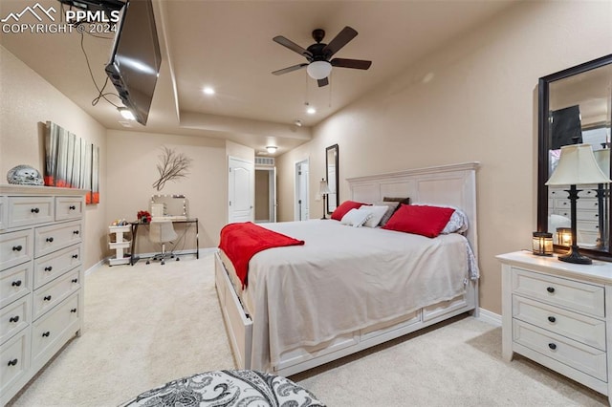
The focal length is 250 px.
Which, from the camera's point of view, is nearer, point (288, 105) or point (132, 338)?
point (132, 338)

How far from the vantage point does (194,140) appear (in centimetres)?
517

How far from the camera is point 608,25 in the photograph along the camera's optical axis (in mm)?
1692

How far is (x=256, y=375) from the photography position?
3.05 ft

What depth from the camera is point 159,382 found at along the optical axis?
157cm

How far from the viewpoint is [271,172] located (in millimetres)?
8586

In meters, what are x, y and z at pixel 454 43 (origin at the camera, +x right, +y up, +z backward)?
(1.58, 1.70, -2.62)

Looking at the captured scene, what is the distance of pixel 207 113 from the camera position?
471 cm

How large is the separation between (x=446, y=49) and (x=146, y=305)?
4.29 m

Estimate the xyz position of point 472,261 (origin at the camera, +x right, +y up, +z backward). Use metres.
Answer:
(1.57, -0.54, -2.33)

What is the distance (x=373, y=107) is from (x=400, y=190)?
1425 millimetres

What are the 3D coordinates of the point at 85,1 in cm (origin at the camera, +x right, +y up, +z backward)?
(-135, 124, -151)

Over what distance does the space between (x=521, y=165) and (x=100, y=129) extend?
233 inches

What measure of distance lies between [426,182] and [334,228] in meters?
1.19

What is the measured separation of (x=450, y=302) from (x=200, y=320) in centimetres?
233

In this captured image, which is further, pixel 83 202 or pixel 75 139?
pixel 75 139

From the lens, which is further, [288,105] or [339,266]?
[288,105]

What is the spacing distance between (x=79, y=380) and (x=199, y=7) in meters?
2.93

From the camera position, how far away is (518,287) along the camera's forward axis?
170cm

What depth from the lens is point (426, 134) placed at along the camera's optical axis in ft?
9.59

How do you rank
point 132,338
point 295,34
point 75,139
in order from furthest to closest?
point 75,139 → point 295,34 → point 132,338

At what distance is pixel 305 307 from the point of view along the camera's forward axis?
150 cm

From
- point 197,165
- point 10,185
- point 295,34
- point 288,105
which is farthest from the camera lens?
point 197,165
